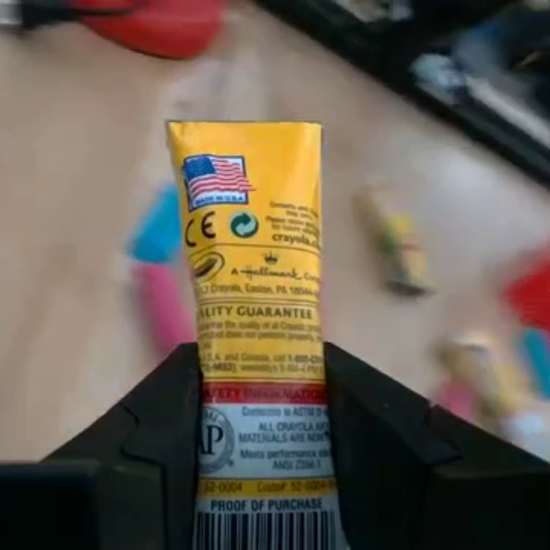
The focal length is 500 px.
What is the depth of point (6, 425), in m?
0.189
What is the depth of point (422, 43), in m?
0.492
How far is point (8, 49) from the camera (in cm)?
28.5
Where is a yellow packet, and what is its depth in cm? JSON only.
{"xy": [245, 162], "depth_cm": 10.1}
